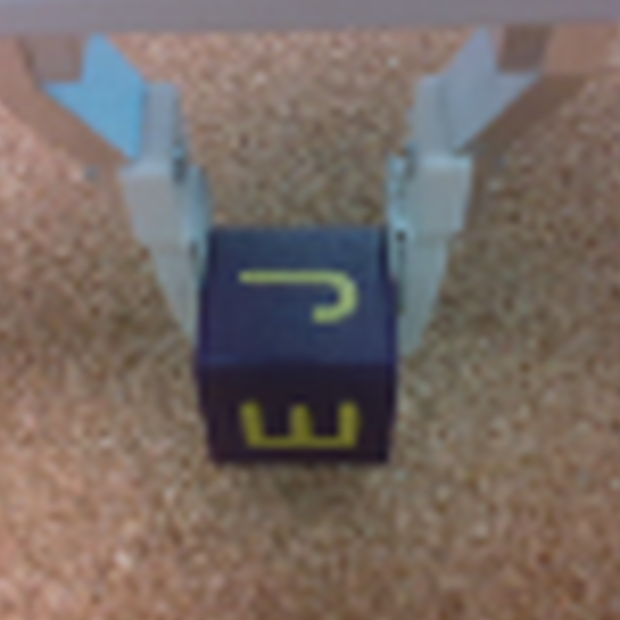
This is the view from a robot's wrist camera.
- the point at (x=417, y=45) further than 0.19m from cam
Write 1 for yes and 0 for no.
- 1
